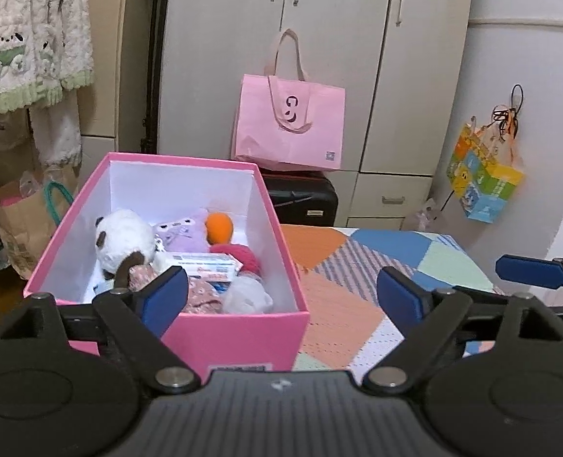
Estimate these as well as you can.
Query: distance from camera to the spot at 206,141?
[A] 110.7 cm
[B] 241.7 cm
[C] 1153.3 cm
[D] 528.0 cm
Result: [A]
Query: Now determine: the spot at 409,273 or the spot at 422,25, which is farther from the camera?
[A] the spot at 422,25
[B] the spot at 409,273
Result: [A]
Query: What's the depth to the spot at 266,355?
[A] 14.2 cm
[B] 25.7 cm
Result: [B]
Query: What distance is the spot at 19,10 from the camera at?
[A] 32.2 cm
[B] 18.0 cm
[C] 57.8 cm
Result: [C]
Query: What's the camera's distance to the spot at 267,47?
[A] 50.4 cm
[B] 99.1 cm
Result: [B]
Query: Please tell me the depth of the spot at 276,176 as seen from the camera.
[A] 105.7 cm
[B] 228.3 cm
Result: [A]
